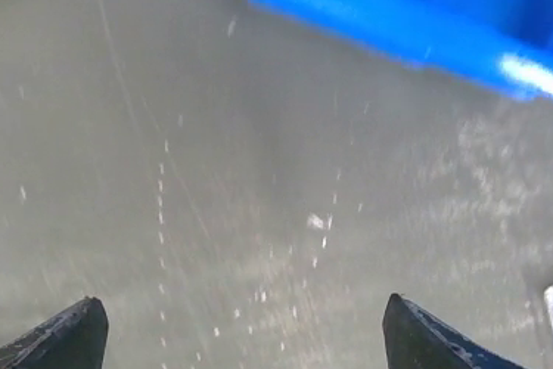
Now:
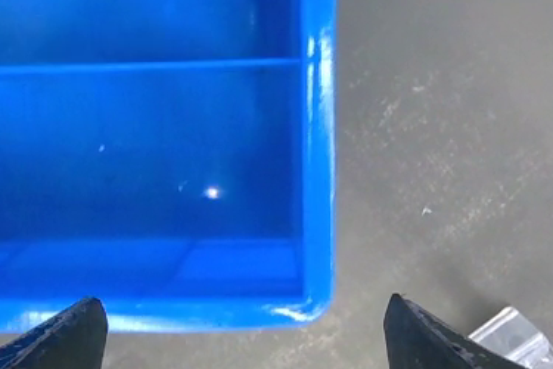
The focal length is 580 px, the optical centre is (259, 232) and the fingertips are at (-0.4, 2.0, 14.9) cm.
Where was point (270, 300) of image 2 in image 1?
[546, 63]
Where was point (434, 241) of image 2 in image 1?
out of view
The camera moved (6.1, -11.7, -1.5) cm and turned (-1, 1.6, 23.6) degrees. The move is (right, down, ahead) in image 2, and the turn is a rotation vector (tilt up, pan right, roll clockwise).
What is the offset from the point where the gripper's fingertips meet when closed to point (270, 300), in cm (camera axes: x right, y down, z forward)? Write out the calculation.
Same point in image 1: (546, 63)
Lens distortion: small
Corrected for the turn = (546, 63) rotated by (1, -1.6, -23.6) degrees = (436, -43)
Disparity in y = -43 - 300 = -343 px
Pixels from centre = -43 - 232 = -275 px
Depth = (focal length * move down - pixels from centre * move ahead) / disparity = (580 * (-11.7) - (-275) * (-1.5)) / (-343) = (-6786 - 412.5) / (-343) = -7198.5 / (-343) = 21.0 cm
Right of the camera = (x - centre x) * depth / focal length = (270 - 259) * 21.0 / 580 = 0.4 cm
Down from the camera = (y - centre y) * depth / focal length = (300 - 232) * 21.0 / 580 = 2.5 cm
From the fingertips = (right, down, depth) - fingertips = (0.4, 2.5, 21.0) - (-0.4, 2.0, 14.9) = (0.8, 0.5, 6.1) cm
Would closing now pinch that exact spot? no
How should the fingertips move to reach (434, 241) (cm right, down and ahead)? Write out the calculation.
Same point in image 1: out of view, so can't triangulate
Depth ~ 28.5 cm
Right of the camera = (x - centre x) * depth / focal length = (434 - 259) * 28.5 / 580 = 8.6 cm
Down from the camera = (y - centre y) * depth / focal length = (241 - 232) * 28.5 / 580 = 0.4 cm
From the fingertips = (right, down, depth) - fingertips = (8.6, 0.4, 28.5) - (-0.4, 2.0, 14.9) = (9.0, -1.6, 13.6) cm
Would closing now pinch that exact spot? no
